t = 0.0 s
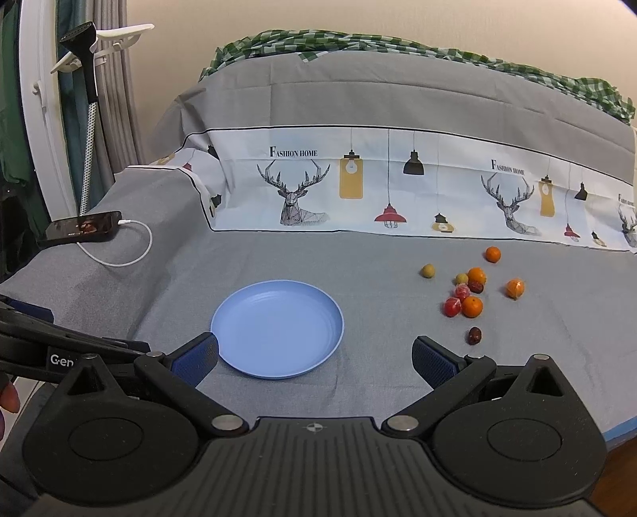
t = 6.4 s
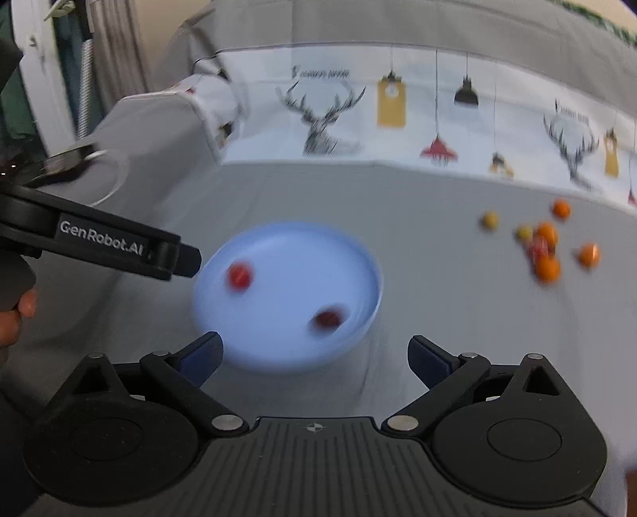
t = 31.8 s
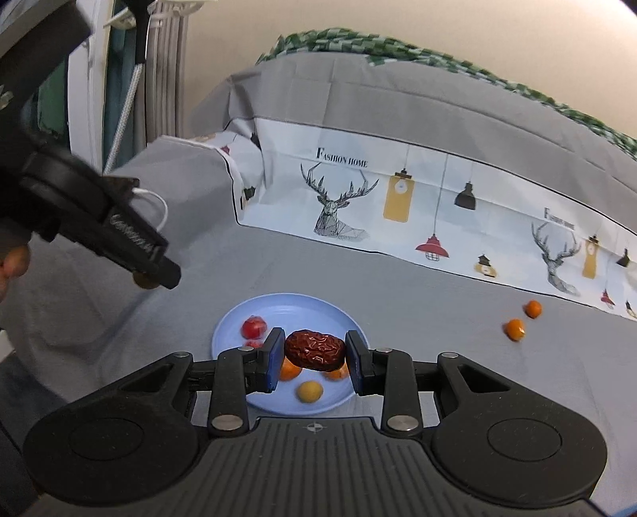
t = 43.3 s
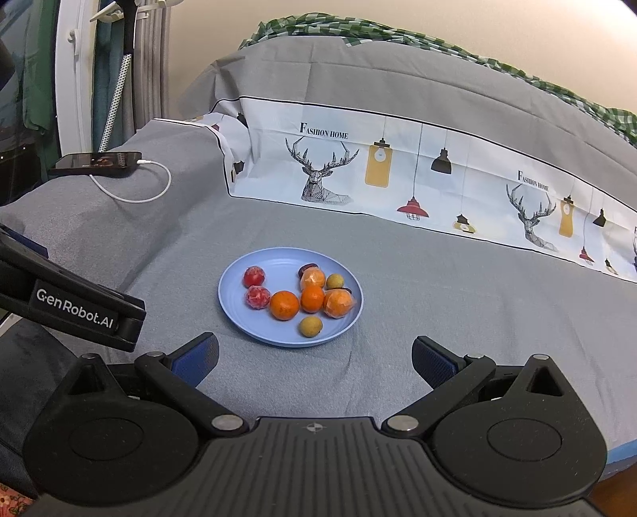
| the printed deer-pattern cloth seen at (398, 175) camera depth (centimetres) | 73 |
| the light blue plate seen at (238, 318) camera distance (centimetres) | 38 |
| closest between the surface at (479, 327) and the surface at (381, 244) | surface at (479, 327) |
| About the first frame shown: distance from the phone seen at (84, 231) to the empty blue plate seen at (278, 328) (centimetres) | 36 |
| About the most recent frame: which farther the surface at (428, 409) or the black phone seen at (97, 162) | black phone seen at (97, 162) |
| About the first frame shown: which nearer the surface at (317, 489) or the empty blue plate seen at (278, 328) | surface at (317, 489) |
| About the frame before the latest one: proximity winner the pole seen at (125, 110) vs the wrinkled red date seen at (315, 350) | wrinkled red date |
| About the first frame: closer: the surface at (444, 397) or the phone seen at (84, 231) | surface at (444, 397) |
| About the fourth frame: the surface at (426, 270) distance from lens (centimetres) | 52 |
